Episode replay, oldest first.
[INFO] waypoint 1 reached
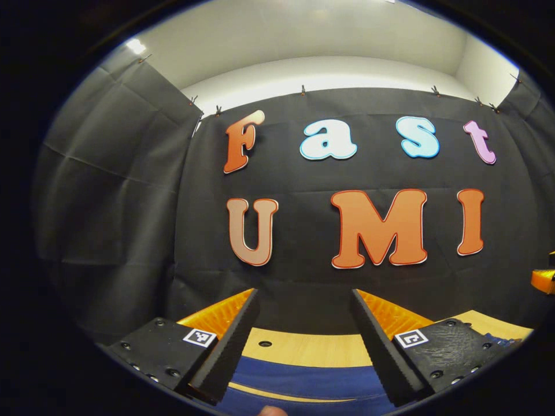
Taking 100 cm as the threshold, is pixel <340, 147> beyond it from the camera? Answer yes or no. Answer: No
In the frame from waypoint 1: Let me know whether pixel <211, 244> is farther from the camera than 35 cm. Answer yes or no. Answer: Yes
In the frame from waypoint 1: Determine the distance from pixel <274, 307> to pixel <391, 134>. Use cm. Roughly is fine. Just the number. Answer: 98
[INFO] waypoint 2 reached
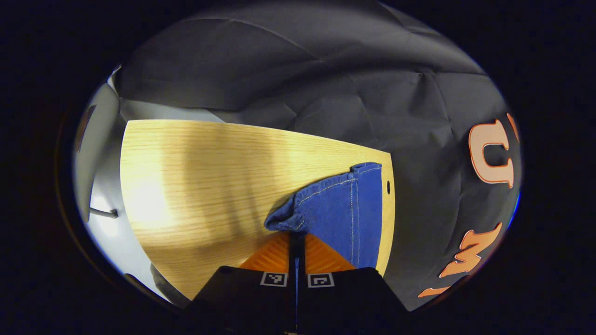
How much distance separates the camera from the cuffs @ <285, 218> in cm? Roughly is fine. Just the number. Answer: 14
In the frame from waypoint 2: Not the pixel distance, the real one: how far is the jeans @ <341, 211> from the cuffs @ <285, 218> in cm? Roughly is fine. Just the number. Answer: 11
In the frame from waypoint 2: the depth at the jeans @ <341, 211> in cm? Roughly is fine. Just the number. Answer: 22
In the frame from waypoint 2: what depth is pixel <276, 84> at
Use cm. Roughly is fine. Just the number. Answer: 51
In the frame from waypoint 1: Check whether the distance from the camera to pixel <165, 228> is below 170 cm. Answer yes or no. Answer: Yes
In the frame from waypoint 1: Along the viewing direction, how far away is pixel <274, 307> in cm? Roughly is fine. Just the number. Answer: 71
